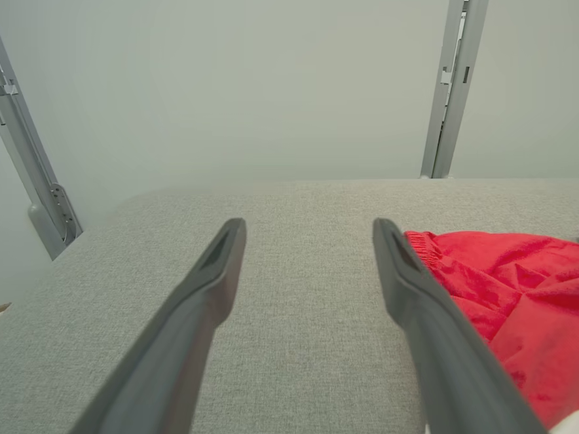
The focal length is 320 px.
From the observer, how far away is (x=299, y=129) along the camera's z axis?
29.73 inches

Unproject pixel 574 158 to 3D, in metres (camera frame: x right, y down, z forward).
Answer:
(0.702, -0.144, 0.751)

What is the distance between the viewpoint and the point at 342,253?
1.110 feet

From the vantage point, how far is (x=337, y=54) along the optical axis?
2.194ft

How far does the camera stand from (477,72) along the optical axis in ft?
2.206

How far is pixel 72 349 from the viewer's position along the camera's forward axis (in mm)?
264

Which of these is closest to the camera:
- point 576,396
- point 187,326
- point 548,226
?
point 187,326

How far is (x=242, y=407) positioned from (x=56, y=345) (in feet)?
0.573

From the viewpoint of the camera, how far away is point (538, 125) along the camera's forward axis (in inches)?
28.28

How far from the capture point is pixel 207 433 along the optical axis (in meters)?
0.207

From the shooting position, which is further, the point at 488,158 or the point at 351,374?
the point at 488,158

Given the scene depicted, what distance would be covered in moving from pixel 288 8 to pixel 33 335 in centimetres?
66.7

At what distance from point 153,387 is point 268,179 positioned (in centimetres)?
78.0

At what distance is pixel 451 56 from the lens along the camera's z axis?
66.1 centimetres

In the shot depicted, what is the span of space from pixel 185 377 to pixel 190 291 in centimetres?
1.9

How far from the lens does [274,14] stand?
2.078ft

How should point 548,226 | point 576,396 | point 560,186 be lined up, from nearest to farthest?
point 576,396 → point 548,226 → point 560,186

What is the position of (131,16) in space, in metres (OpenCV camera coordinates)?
(-0.322, -0.412, 0.640)

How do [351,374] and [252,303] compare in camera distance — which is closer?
[351,374]

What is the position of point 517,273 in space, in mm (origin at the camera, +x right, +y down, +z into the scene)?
(203, 51, 278)

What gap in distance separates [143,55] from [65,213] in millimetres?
504

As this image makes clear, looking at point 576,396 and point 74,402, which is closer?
point 576,396

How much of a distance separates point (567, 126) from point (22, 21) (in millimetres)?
1232
